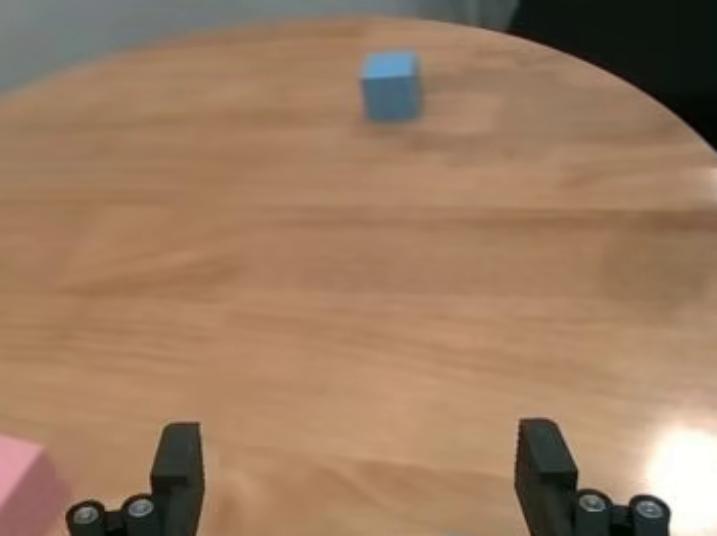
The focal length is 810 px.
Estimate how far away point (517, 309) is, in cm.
34.1
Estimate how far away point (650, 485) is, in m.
0.267
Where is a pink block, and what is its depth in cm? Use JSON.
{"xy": [5, 494], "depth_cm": 28.1}
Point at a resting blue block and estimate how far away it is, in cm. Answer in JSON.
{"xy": [392, 84], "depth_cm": 46.4}
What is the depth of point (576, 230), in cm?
37.1
